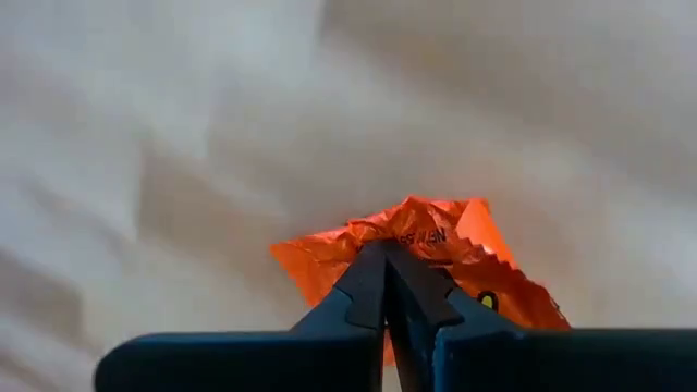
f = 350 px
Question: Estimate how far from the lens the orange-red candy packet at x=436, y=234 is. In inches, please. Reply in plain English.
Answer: About 3.8 inches.

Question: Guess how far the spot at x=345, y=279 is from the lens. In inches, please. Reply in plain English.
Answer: That's 3.1 inches.

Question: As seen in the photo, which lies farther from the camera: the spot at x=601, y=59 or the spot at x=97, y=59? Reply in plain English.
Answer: The spot at x=97, y=59 is farther.

